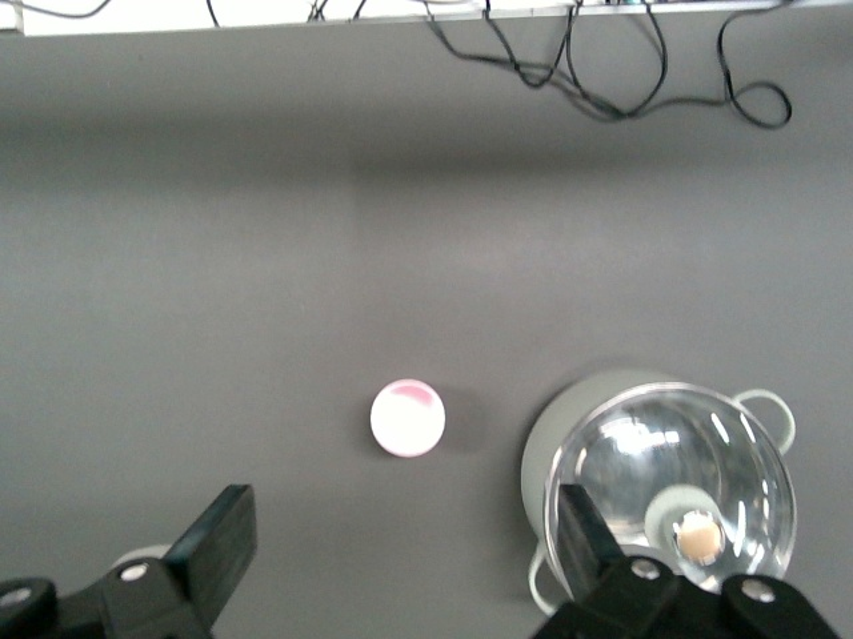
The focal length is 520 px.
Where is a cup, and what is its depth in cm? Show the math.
Position in the image: (409, 417)
Edge pixels: (407, 378), (407, 457)
Apparent span = 457 - 378 = 79 px
Real span ≈ 8.6 cm
Distance = focal length × real span / apparent span = 520 × 8.6 / 79 = 56.6 cm
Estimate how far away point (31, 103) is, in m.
0.620
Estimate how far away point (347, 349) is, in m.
0.618
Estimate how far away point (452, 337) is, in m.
0.619
